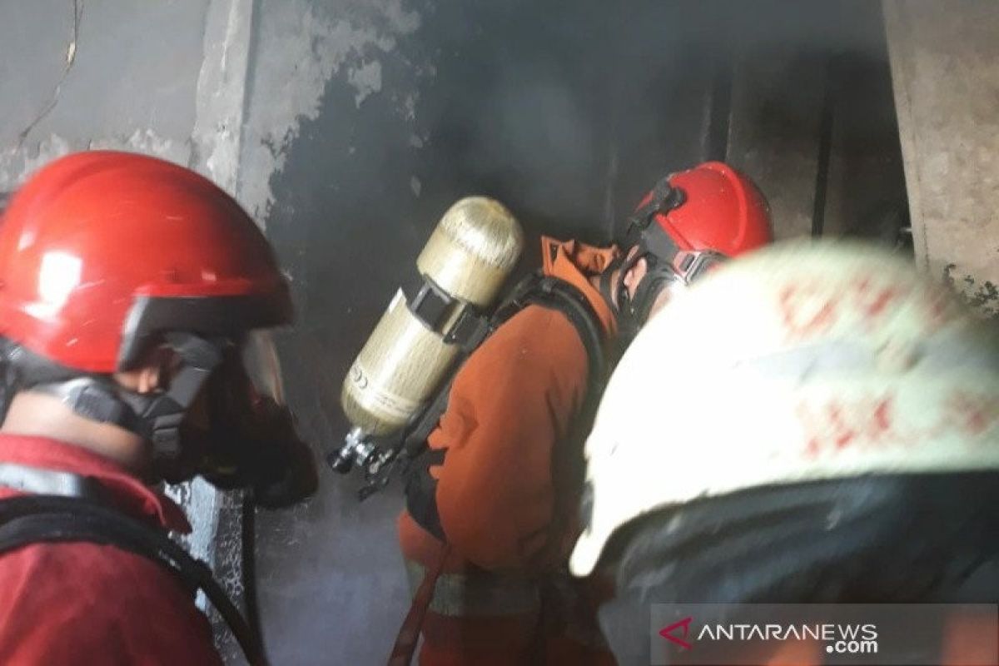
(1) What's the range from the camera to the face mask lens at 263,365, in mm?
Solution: approx. 1612 millimeters
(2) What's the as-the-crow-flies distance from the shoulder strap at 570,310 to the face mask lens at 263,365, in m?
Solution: approx. 0.575 meters
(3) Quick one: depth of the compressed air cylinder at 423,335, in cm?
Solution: approx. 214.8 centimeters
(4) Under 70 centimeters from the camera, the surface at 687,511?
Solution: no
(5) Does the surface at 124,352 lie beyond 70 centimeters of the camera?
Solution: yes
